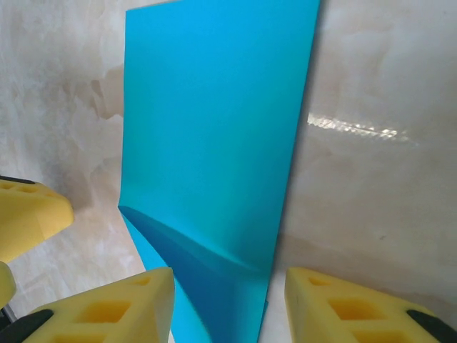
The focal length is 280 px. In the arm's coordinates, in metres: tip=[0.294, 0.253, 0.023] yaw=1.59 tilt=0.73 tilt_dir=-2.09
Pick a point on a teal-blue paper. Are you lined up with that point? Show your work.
Teal-blue paper: pixel (216, 68)
Spot straight below the gripper: (251, 267)
Offset right in the picture ≈ -0.013 m
Offset up in the picture ≈ 0.072 m
Picture right, in the arm's axes = (cos(yaw), sin(yaw)) = (cos(1.59), sin(1.59)) = (-0.019, 1.000)
Picture up, in the arm's axes = (-sin(yaw), cos(yaw)) = (-1.000, -0.019)
Move = offset right × picture right + offset up × picture up = -0.013 × (-0.019, 1.000) + 0.072 × (-1.000, -0.019) = (-0.072, -0.014) m
New position = tip + move = (0.294, 0.253) + (-0.072, -0.014) = (0.222, 0.239) m
Distance to move = √((-0.072)² + (-0.014)²) = 0.073 m
Lined up (within 0.02 m)? 0.073 ≥ 0.02, so no
